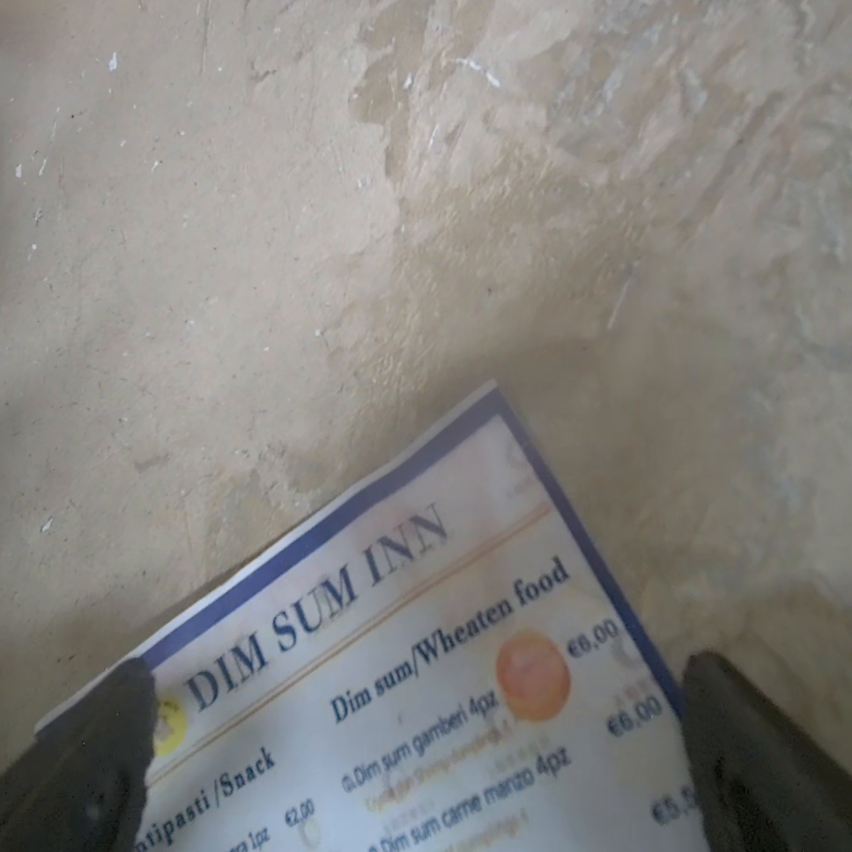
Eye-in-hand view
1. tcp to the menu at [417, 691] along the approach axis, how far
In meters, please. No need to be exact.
~0.02 meters
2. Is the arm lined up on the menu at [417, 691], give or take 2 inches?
Yes
